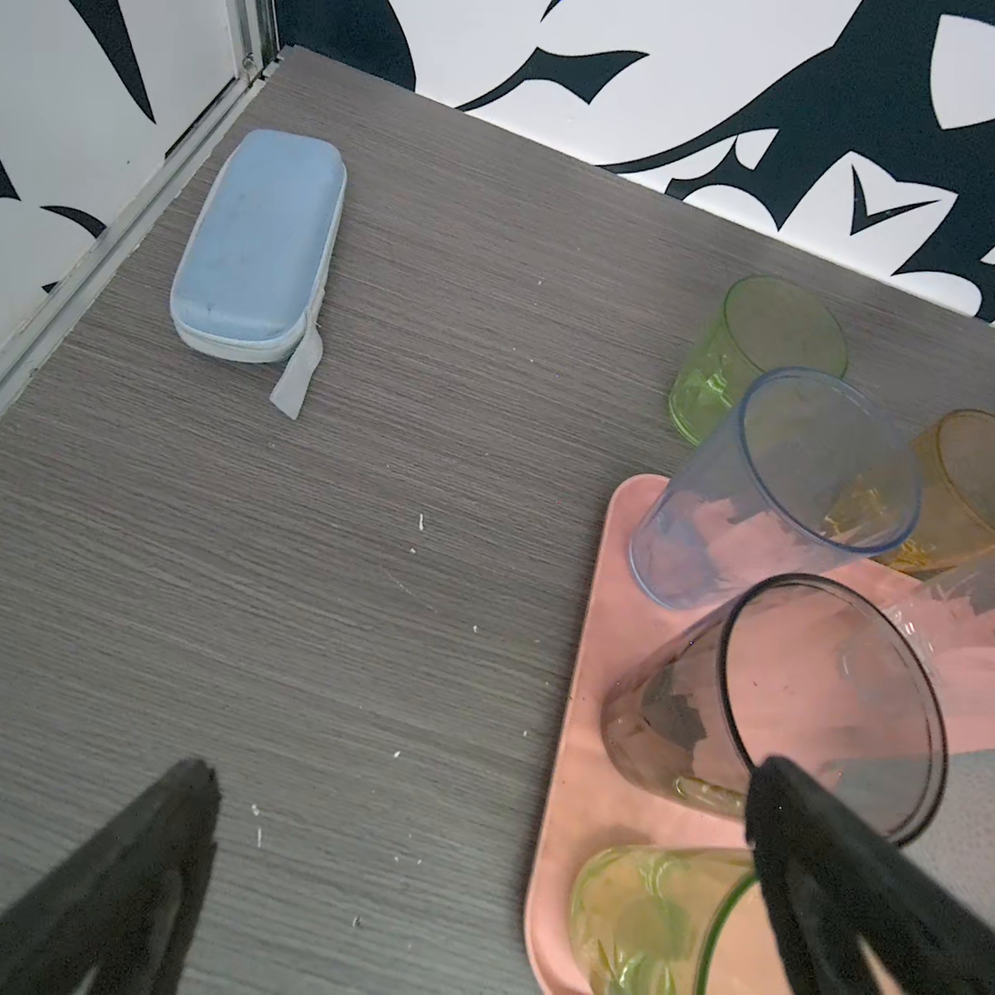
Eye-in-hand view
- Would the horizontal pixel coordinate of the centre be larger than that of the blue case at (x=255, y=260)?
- yes
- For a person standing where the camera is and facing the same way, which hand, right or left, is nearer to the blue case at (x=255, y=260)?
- left
